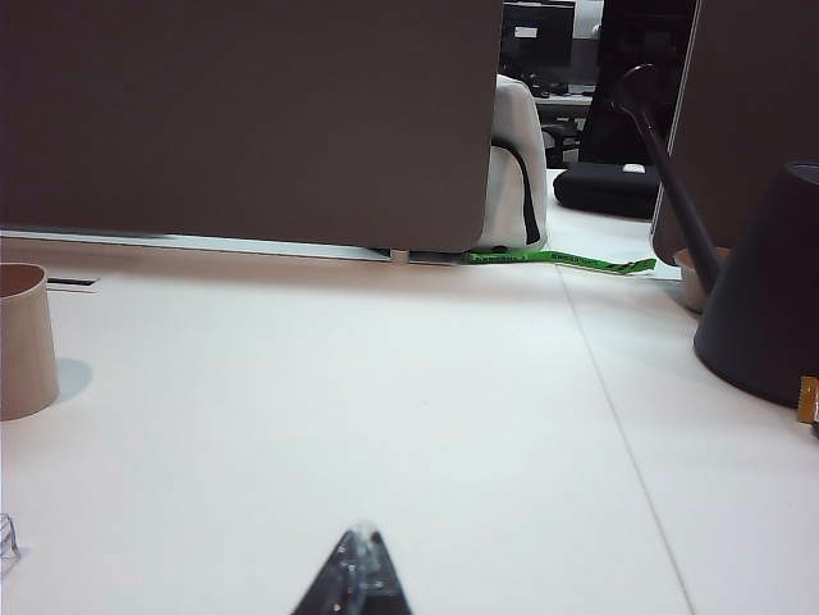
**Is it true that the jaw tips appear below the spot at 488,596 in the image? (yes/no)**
No.

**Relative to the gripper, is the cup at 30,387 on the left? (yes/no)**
yes

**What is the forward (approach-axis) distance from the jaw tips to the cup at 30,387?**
24.9 cm.

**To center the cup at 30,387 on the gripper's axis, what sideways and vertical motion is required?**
26.5 cm to the left, then 17.9 cm down.

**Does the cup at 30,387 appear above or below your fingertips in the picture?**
Above.

